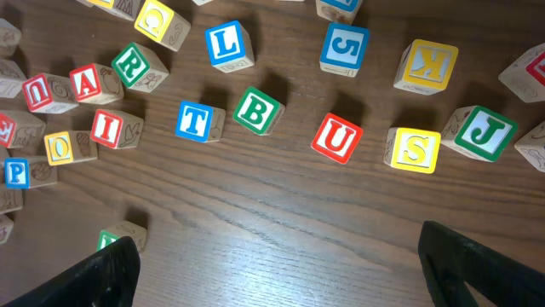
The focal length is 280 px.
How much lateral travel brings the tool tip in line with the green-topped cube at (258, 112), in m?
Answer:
0.010 m left
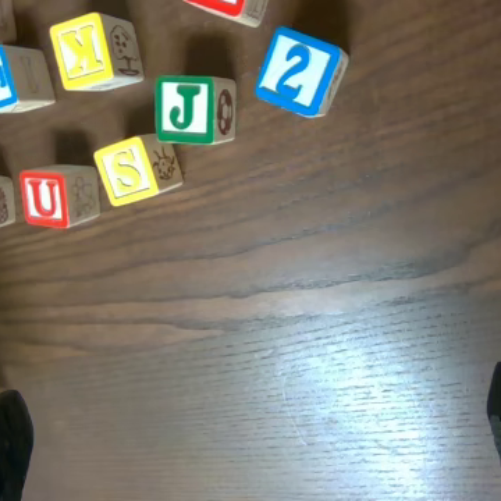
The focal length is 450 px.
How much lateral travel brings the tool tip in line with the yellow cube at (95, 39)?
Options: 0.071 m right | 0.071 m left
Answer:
0.071 m left
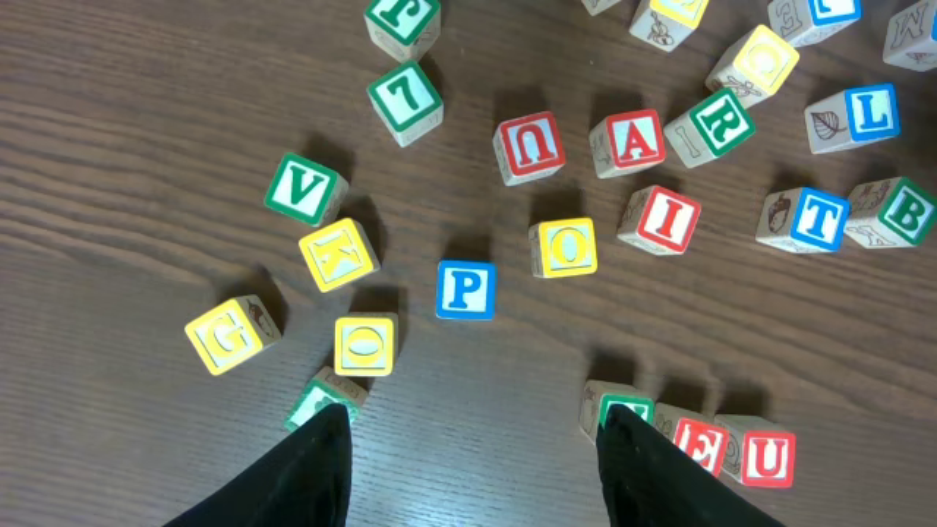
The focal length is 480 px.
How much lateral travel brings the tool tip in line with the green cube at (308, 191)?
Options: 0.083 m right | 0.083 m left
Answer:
0.083 m left
